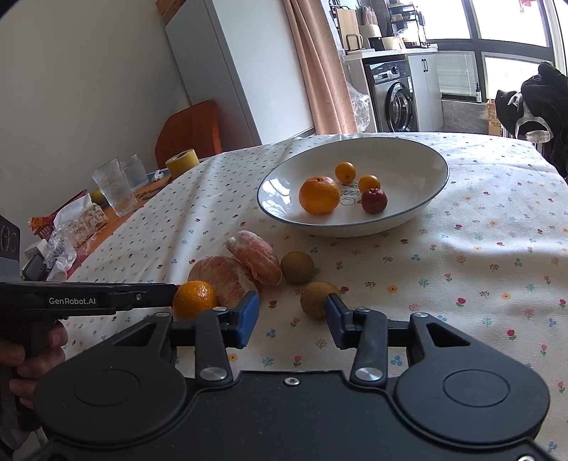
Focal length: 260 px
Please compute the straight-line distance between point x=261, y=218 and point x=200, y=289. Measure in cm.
It's about 13.6 centimeters.
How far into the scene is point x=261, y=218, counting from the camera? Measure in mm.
The camera is 307 millimeters from point x=261, y=218.
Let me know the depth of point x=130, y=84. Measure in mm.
About 1029 millimeters from the camera.
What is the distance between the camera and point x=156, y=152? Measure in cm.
Approximately 125.6 centimeters.
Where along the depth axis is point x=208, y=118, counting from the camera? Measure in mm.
I'd say 1078 millimeters.
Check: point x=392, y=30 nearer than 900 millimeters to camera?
No
